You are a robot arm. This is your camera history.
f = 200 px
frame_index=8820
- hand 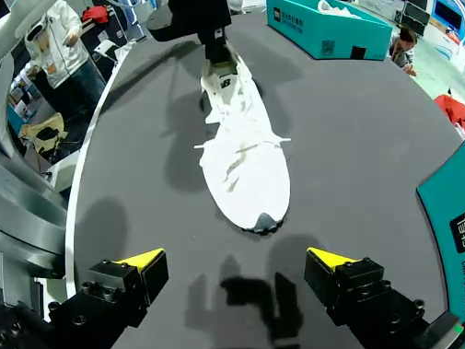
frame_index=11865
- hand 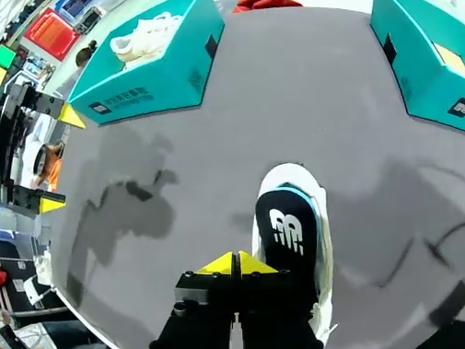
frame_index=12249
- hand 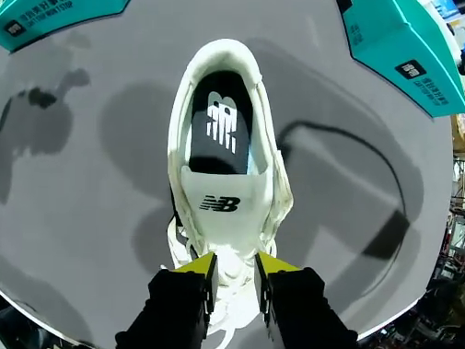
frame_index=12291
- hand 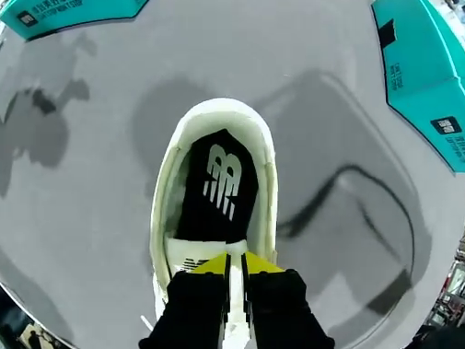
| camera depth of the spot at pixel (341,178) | 0.214 m. |
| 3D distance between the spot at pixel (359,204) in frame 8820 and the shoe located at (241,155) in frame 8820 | 0.180 m. |
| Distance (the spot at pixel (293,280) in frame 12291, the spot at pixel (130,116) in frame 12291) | 0.216 m. |
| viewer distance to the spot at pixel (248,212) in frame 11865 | 0.286 m. |
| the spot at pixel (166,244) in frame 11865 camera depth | 0.316 m. |
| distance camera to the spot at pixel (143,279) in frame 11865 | 0.314 m. |
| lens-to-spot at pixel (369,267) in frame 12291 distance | 0.222 m. |
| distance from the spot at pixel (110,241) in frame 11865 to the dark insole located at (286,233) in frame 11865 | 0.390 m. |
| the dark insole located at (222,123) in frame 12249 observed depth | 0.185 m. |
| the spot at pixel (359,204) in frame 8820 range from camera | 0.230 m. |
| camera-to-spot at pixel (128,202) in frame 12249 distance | 0.211 m. |
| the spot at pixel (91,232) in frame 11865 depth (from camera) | 0.393 m. |
